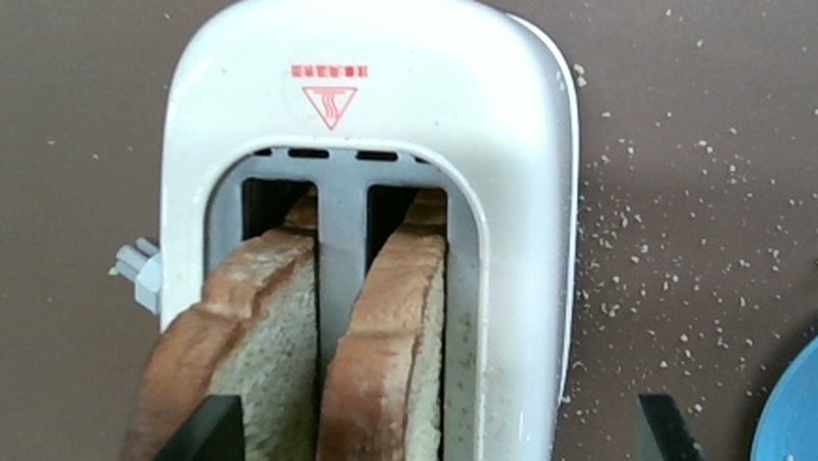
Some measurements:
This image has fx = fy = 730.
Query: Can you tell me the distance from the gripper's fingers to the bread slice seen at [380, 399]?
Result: 0.015 metres
